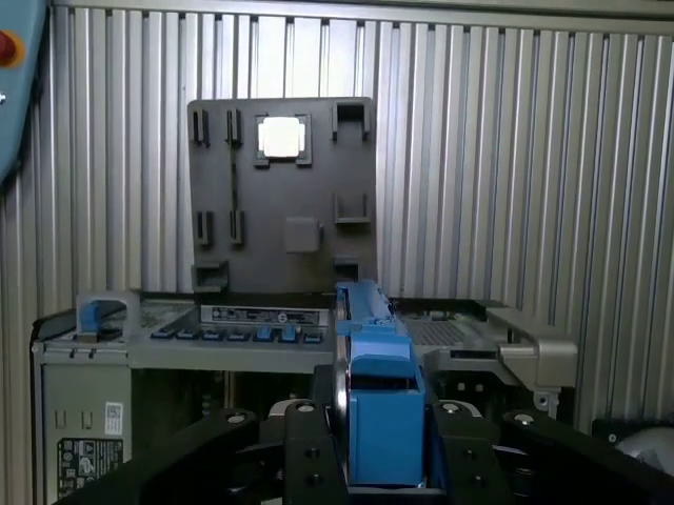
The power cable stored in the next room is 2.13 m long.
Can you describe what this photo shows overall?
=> A dark gripper at the bottom of the view holds a blue plastic part in front of an opened computer case. A dark grey panel with clips and slots stands upright behind the case. The background is a ribbed metal wall.
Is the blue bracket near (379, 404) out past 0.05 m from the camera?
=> Yep
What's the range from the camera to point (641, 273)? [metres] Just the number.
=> 0.488
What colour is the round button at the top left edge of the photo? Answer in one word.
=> Red
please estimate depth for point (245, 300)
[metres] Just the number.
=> 0.464
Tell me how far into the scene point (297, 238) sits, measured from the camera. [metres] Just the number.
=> 0.335
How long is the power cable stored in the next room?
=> The power cable is 2.13 m long.
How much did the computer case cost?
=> Can't tell from the photo.
